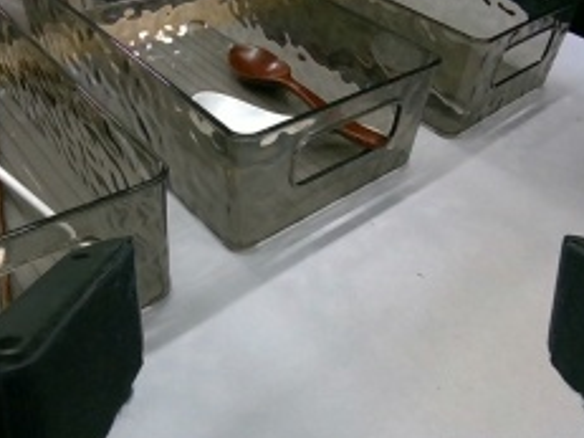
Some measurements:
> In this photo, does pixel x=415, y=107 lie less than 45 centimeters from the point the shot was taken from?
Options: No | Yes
Yes
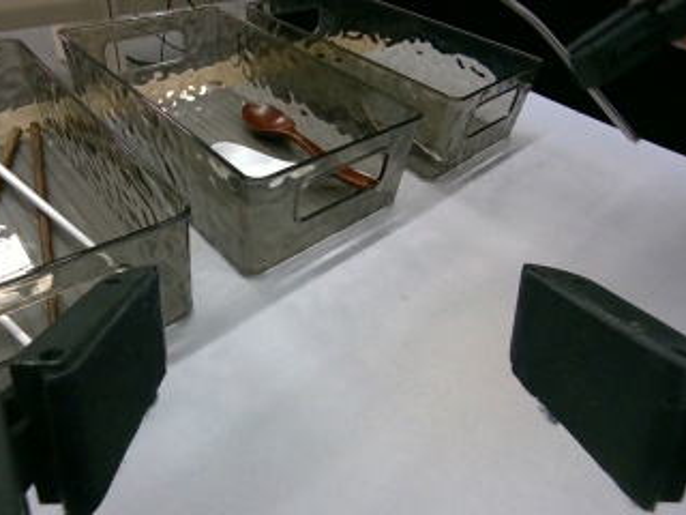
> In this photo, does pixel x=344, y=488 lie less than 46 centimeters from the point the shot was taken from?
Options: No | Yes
Yes
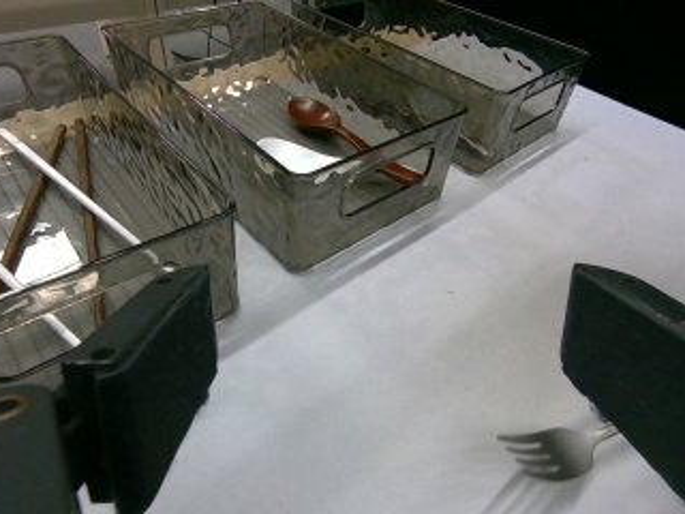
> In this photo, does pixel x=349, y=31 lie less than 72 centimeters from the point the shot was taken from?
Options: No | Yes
Yes
